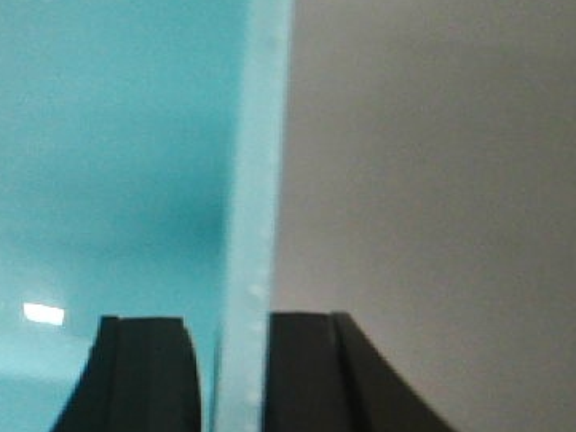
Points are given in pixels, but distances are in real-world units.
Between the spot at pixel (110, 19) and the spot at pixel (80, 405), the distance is 15cm.
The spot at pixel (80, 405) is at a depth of 9cm.
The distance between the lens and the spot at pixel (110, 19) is 21cm.
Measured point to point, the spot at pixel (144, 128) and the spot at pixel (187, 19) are 3cm apart.
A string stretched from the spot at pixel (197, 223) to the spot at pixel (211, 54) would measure 5cm.
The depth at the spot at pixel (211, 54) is 22cm.
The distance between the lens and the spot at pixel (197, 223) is 23cm.
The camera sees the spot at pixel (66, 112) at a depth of 21cm.
